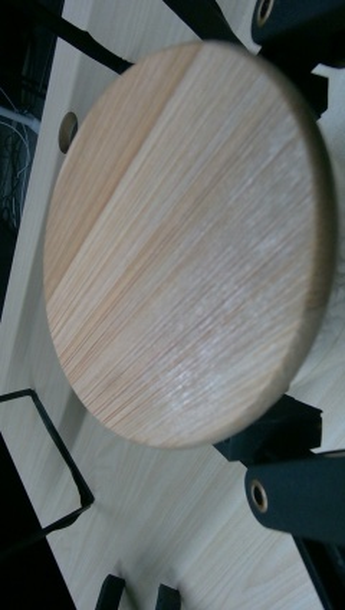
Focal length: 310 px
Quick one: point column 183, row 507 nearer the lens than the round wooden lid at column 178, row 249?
Nope

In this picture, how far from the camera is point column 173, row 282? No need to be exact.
3 in

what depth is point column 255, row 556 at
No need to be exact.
9 in

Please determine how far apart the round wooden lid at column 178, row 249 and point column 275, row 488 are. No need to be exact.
2 in

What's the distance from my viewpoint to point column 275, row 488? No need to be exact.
3 in

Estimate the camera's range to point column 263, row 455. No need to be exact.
3 in

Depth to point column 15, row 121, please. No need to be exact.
73 in

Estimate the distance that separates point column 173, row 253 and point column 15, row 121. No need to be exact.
91 in

